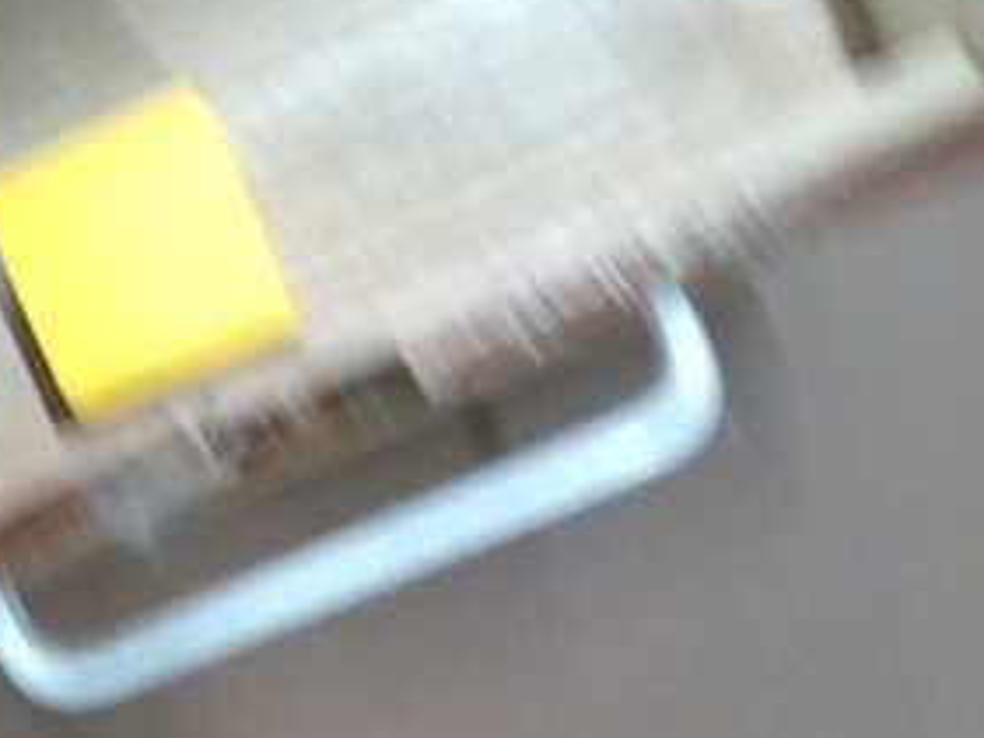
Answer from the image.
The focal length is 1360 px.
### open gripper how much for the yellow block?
5.0 centimeters

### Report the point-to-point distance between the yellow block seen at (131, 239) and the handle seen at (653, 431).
11.7 centimeters

